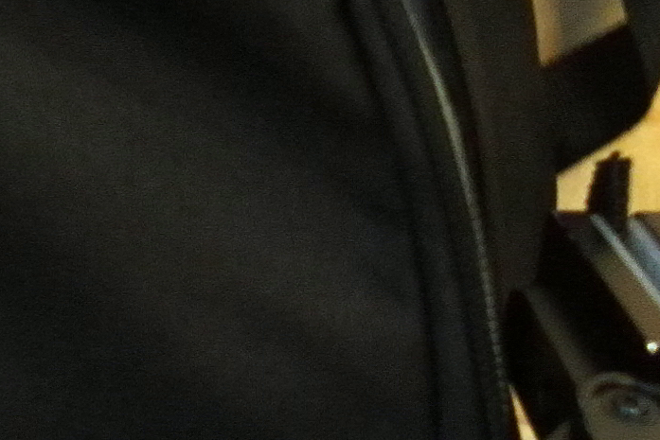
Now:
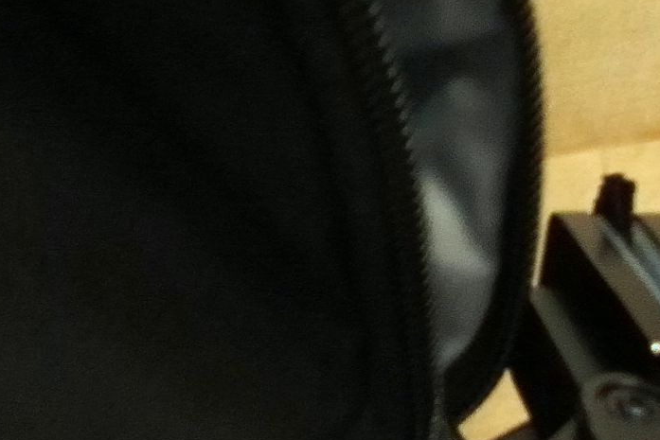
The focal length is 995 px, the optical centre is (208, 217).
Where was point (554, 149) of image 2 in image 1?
hidden
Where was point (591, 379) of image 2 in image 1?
on the gripper
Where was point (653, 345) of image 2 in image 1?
on the gripper
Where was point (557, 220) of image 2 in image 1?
on the gripper
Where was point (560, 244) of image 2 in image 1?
on the gripper
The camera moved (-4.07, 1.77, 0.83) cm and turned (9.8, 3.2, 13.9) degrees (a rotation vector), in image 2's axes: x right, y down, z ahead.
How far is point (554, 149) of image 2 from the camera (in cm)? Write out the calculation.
In image 1: hidden, so can't triangulate
Estimated depth ≈ 25.0 cm
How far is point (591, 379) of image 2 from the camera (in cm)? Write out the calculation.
In image 1: it moves with the camera, so can't triangulate
Estimated depth ≈ 12.3 cm
